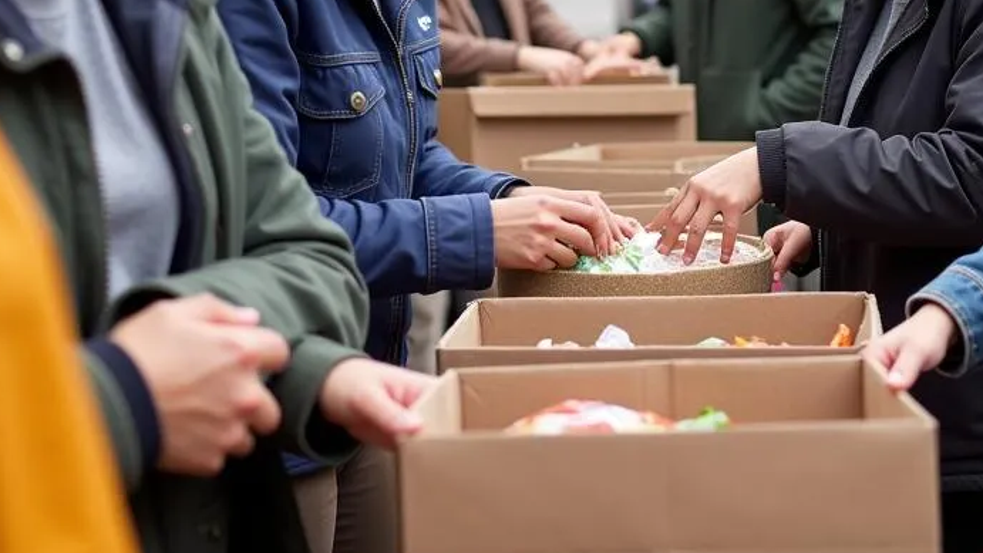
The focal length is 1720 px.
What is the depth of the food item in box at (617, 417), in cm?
195.2
